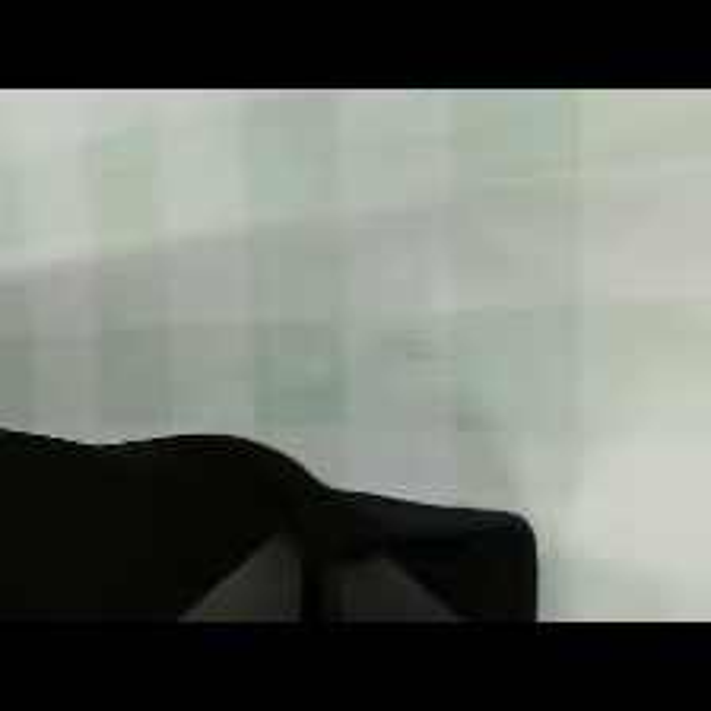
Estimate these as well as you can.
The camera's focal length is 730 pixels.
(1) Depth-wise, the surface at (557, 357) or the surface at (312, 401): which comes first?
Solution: The surface at (557, 357).
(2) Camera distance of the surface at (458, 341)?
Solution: Around 0.239m.
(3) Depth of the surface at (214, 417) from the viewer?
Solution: Around 0.289m.
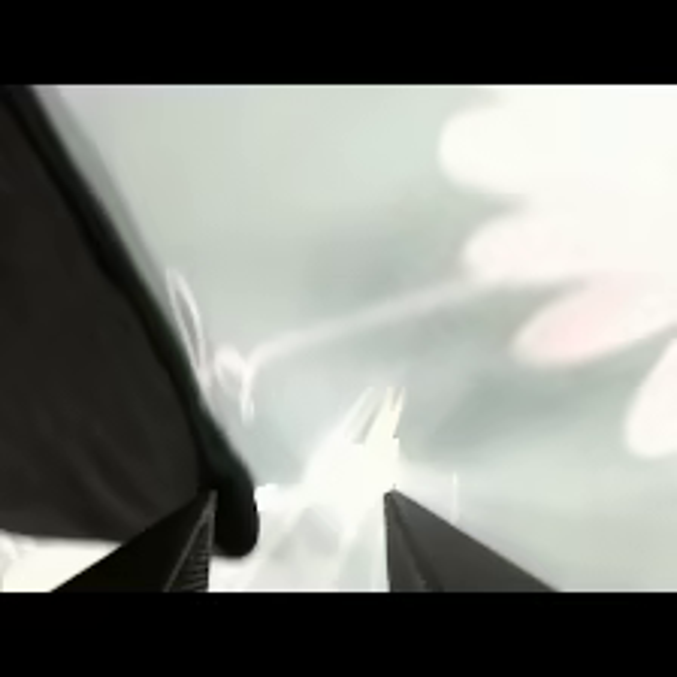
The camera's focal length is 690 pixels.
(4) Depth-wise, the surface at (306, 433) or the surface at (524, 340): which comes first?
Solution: The surface at (524, 340).
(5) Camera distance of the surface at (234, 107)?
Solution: Around 0.151m.
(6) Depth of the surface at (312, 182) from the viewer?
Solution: Around 0.152m.
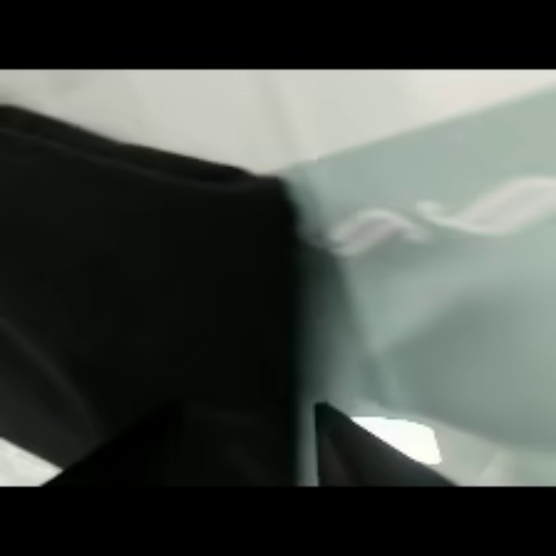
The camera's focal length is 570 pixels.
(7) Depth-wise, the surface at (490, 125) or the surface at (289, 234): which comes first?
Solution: The surface at (490, 125).
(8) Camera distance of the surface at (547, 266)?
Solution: Around 0.121m.
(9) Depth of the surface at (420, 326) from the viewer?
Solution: Around 0.148m.
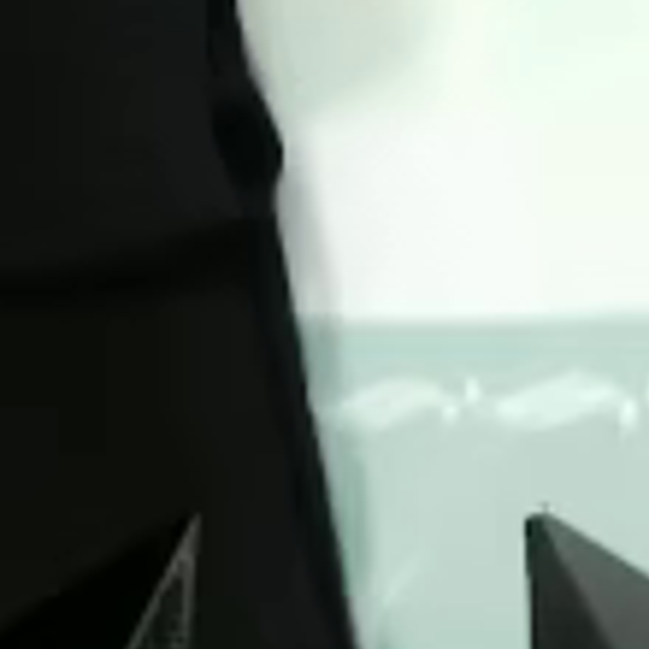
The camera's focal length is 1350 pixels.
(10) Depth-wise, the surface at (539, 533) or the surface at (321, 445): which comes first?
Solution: The surface at (539, 533).
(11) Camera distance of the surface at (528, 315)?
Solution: Around 0.259m.
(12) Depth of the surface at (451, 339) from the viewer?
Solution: Around 0.269m.
